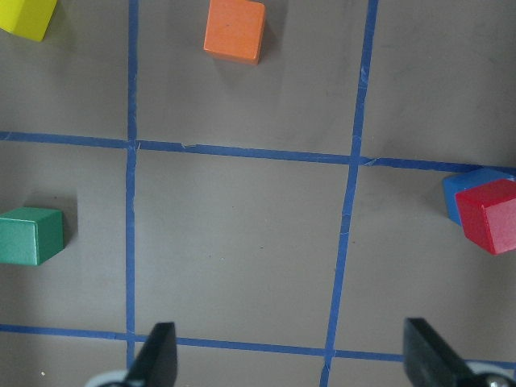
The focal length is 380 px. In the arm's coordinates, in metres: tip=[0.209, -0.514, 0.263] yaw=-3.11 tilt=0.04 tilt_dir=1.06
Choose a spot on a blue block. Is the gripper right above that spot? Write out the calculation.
Blue block: pixel (457, 183)
Spot straight below the gripper: (275, 209)
Offset right in the image: about 0.189 m
Offset up in the image: about 0.030 m
Image right, in the arm's axes = (cos(yaw), sin(yaw)) = (cos(-3.11), sin(-3.11)) = (-1.000, -0.032)
Image up, in the arm's axes = (-sin(yaw), cos(yaw)) = (0.032, -1.000)
Move = offset right * image right + offset up * image up = 0.189 * (-1.000, -0.032) + 0.030 * (0.032, -1.000) = (-0.188, -0.036) m
Goal = tip + move = (0.209, -0.514) + (-0.188, -0.036) = (0.021, -0.550) m
Length of the move = sqrt((-0.188)^2 + (-0.036)^2) = 0.191 m
Lined up (within 0.02 m)? 0.191 >= 0.02, so no
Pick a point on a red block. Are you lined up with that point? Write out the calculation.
Red block: pixel (488, 205)
Spot straight below the gripper: (275, 209)
Offset right in the image: about 0.184 m
Offset up in the image: about 0.019 m
Image right, in the arm's axes = (cos(yaw), sin(yaw)) = (cos(-3.11), sin(-3.11)) = (-1.000, -0.032)
Image up, in the arm's axes = (-sin(yaw), cos(yaw)) = (0.032, -1.000)
Move = offset right * image right + offset up * image up = 0.184 * (-1.000, -0.032) + 0.019 * (0.032, -1.000) = (-0.183, -0.025) m
Goal = tip + move = (0.209, -0.514) + (-0.183, -0.025) = (0.026, -0.539) m
Length of the move = sqrt((-0.183)^2 + (-0.025)^2) = 0.185 m
Lined up (within 0.02 m)? 0.185 >= 0.02, so no
